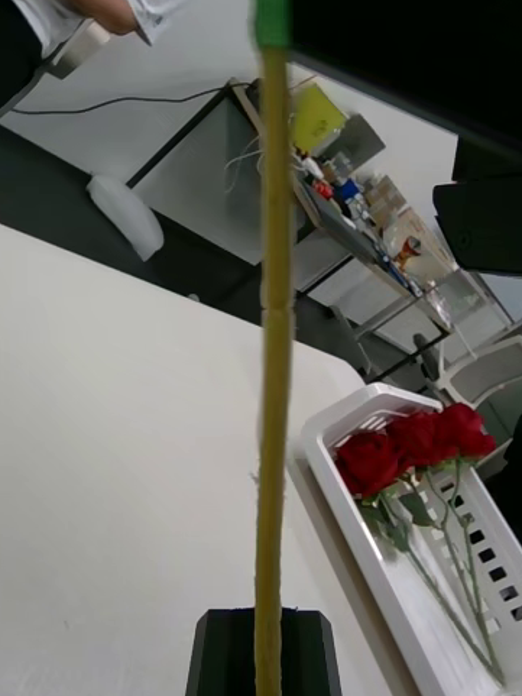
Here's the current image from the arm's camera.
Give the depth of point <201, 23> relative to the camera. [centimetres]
186.1 centimetres.
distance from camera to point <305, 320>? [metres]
3.393 metres.
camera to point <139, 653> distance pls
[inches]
12.8 inches.
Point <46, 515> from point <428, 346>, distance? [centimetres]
316.4 centimetres.
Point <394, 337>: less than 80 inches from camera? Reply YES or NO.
NO.
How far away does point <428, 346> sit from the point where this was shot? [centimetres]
329.6 centimetres.
